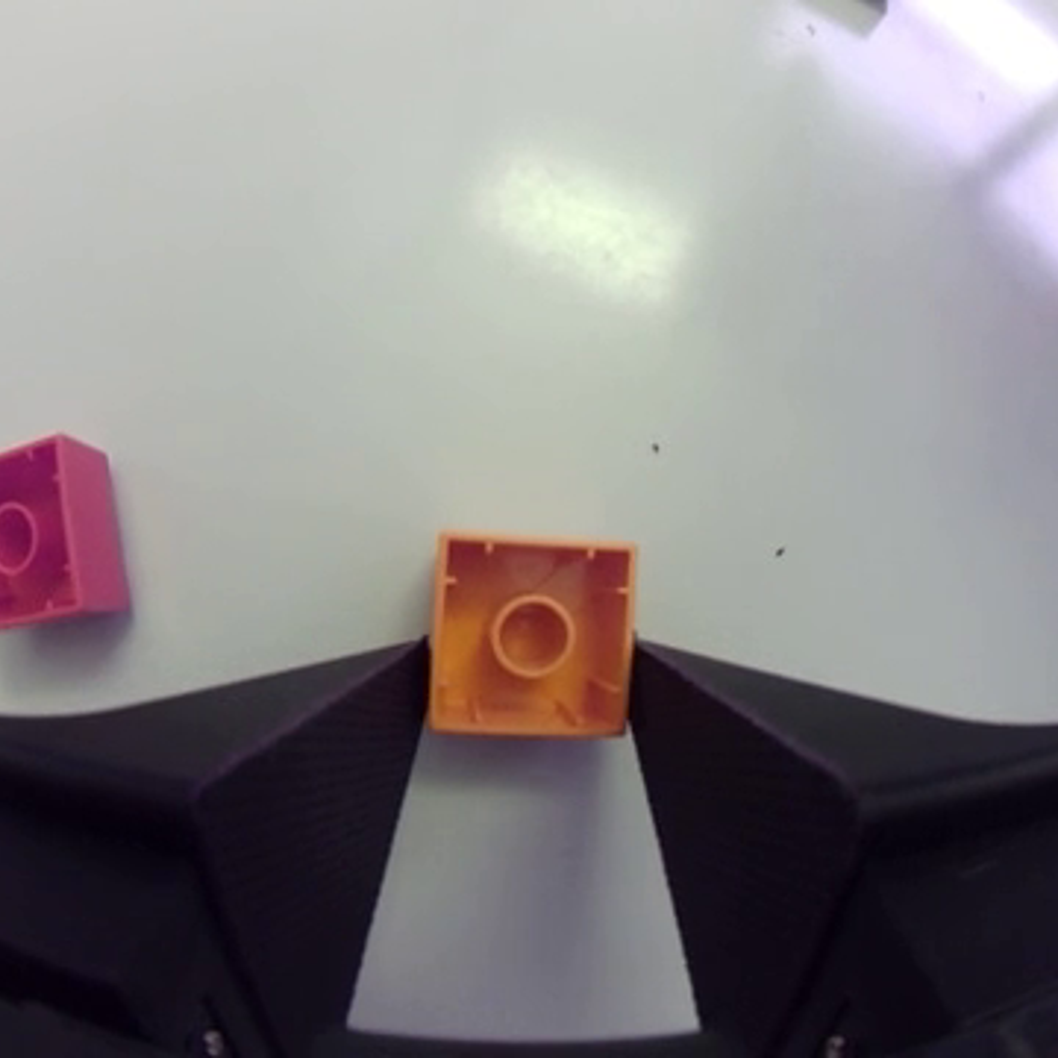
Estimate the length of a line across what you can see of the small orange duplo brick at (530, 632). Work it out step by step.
Real span ≈ 2.8 cm
Endpoints: (526, 737), (534, 543)
Span in pixels = √((534 - 526)² + (737 - 543)²) = 194 px
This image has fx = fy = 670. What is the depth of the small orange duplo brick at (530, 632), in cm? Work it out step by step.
Depth = focal length × real span / span in pixels = 670 × 2.8 / 194 = 9.7 cm
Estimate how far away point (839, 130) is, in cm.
15.3
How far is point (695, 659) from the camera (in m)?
0.082
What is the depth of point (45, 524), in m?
0.099
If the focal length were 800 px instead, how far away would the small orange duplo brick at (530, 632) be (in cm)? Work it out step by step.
Depth = focal length × real span / span in pixels = 800 × 2.8 / 194 = 11.5 cm
